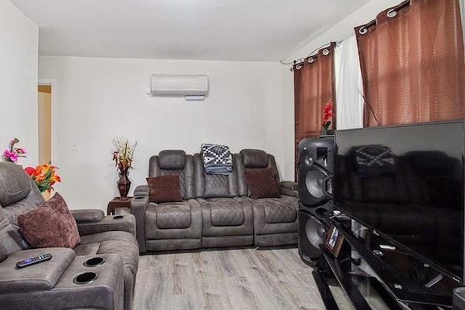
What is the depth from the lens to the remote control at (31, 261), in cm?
135.8
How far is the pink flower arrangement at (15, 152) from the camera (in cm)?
239.5
